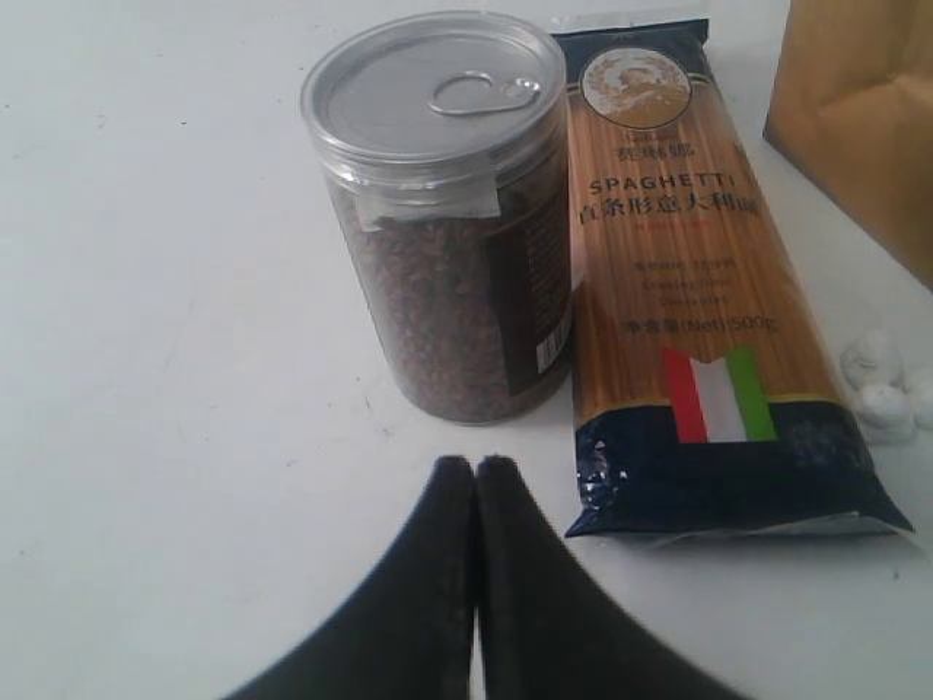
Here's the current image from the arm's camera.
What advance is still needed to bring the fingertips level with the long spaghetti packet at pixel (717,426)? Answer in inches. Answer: 3.8 in.
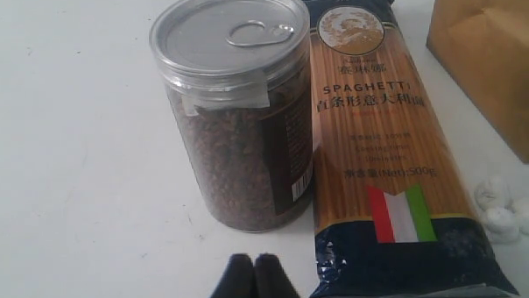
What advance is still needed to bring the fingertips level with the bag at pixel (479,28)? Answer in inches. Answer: 7.5 in.
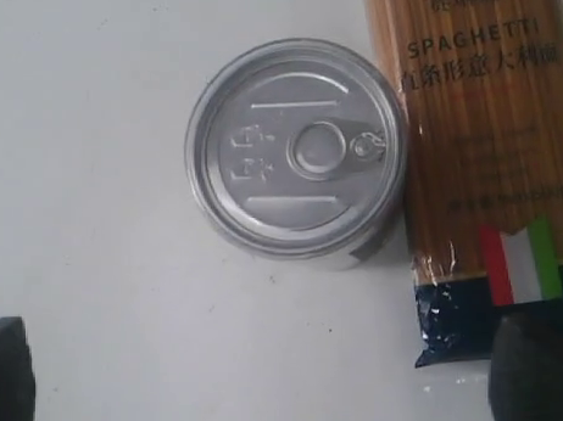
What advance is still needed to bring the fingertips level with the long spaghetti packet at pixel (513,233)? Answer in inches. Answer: 5.6 in.
